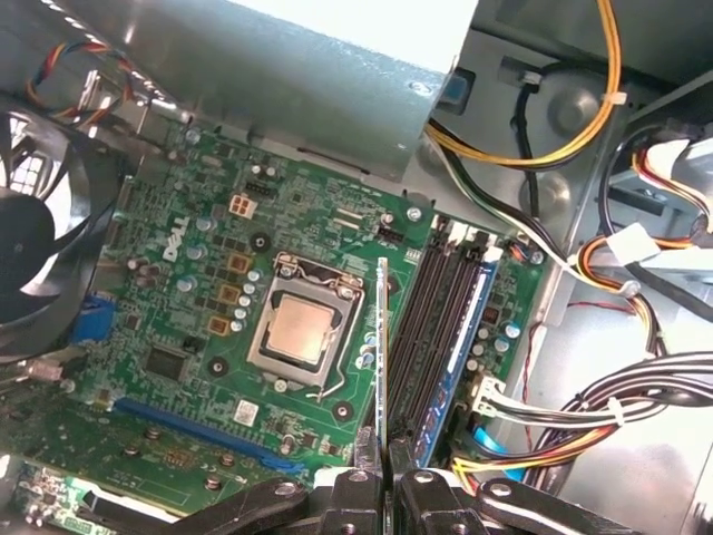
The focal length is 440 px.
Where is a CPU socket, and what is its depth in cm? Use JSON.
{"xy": [313, 303], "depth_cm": 24.6}
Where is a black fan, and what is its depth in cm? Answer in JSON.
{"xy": [38, 311], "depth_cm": 18.6}
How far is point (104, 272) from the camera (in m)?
0.232
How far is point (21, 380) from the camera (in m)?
0.228
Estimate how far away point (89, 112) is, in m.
0.206
